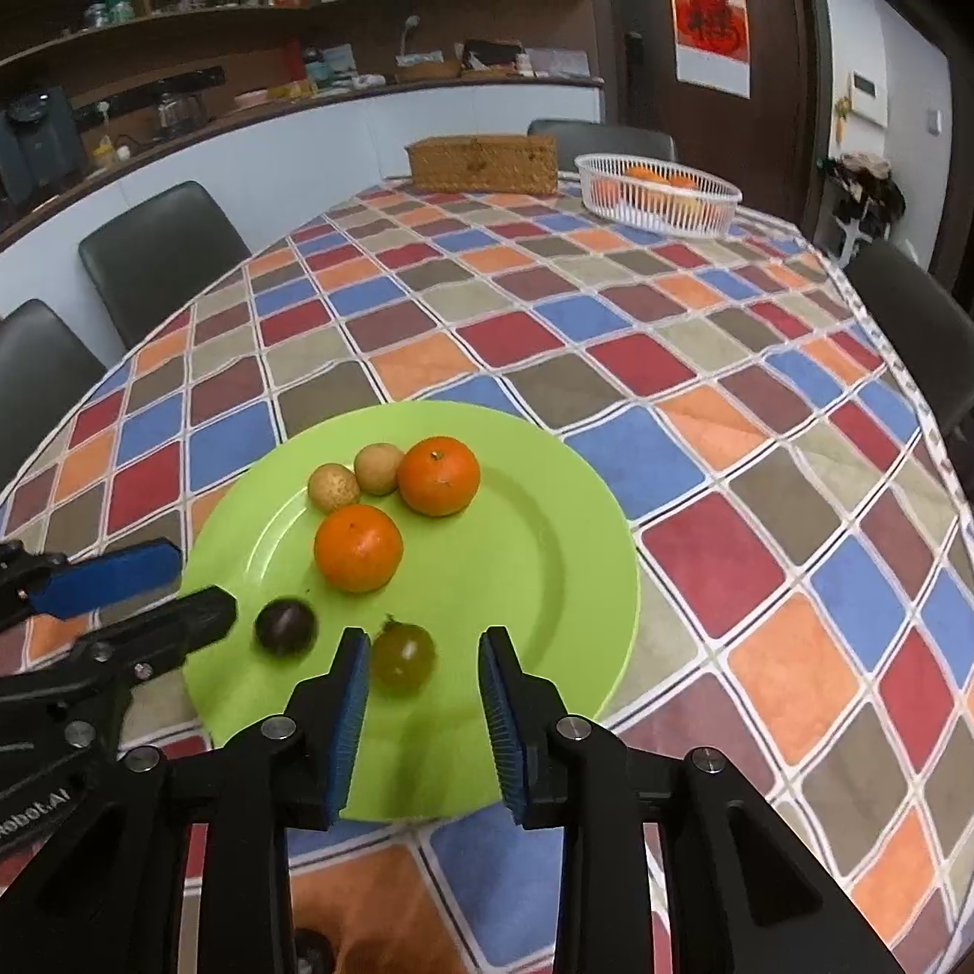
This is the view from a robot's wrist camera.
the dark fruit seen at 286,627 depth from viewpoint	0.190 m.
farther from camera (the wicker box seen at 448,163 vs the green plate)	The wicker box.
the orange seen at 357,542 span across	0.039 m.
